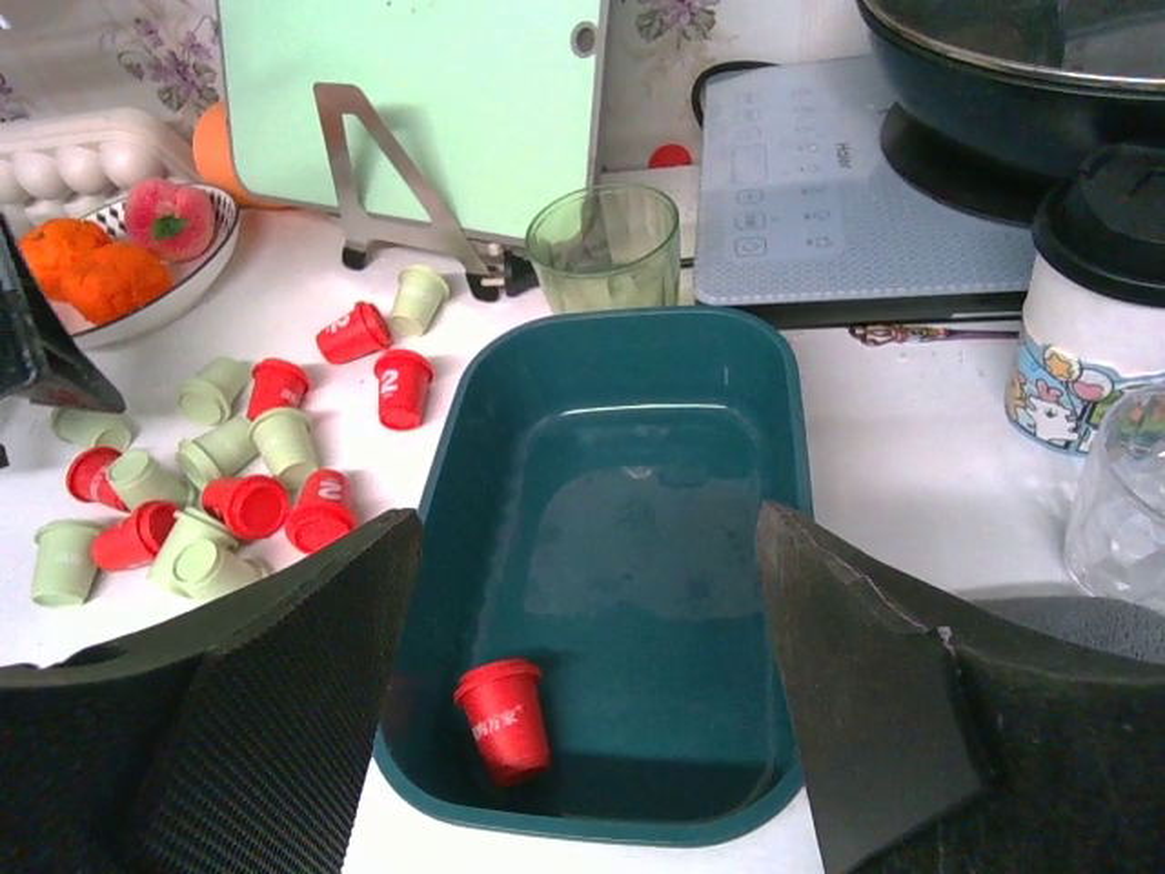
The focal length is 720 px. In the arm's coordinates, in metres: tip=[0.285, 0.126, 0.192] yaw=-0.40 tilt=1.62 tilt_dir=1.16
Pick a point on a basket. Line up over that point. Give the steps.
Basket: pixel (628, 437)
Where the gripper would land: (673, 794)
Gap right in the picture ≈ -0.008 m
Gap up in the picture ≈ 0.182 m
Picture right, in the arm's axes = (cos(yaw), sin(yaw)) = (cos(-0.40), sin(-0.40)) = (0.921, -0.389)
Picture up, in the arm's axes = (-sin(yaw), cos(yaw)) = (0.389, 0.921)
Move = gap right × picture right + gap up × picture up = -0.008 × (0.921, -0.389) + 0.182 × (0.389, 0.921) = (0.063, 0.171) m
Goal = tip + move = (0.285, 0.126) + (0.063, 0.171) = (0.348, 0.297) m
Distance to move = √(0.063² + 0.171²) = 0.182 m
Lined up before moving (within 0.02 m)? 0.182 ≥ 0.02, so no
